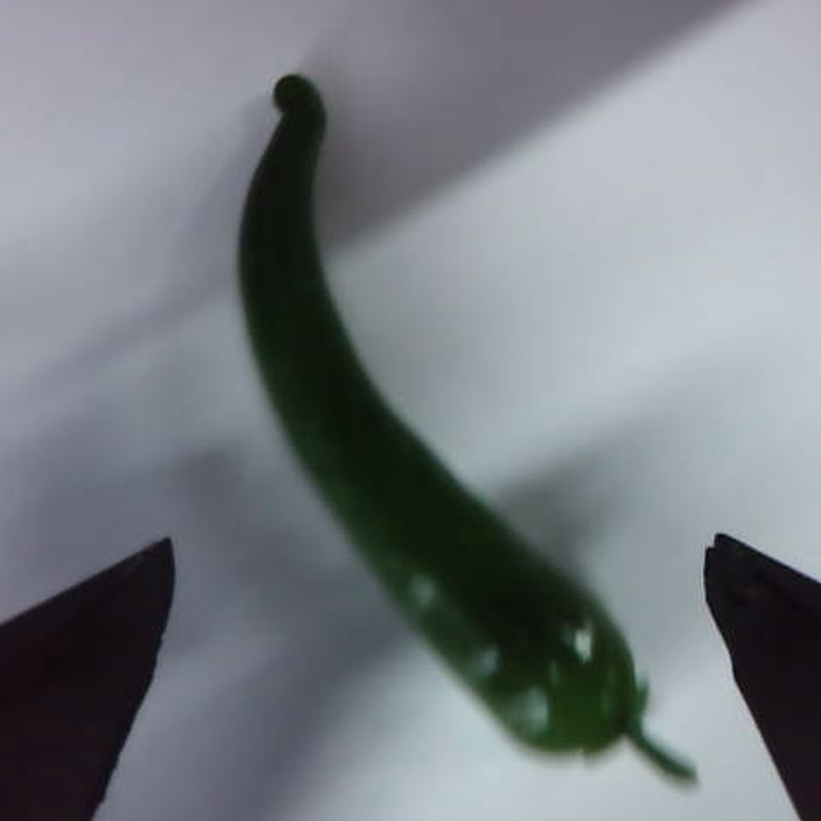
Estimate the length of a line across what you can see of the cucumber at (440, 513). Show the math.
Actual span ~ 14.6 cm
Opposite edges: (251, 175), (575, 754)
Span in the image = sqrt((575 - 251)**2 + (754 - 175)**2) = 663 px
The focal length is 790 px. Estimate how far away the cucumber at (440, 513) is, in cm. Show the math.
Distance from the camera = focal length * actual span / span in the image = 790 * 14.6 / 663 = 17.4 cm
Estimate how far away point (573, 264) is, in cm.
20.5
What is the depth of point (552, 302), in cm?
20.3
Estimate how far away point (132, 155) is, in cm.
20.1
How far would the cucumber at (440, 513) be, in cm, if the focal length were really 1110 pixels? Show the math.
Distance from the camera = focal length * actual span / span in the image = 1110 * 14.6 / 663 = 24.4 cm
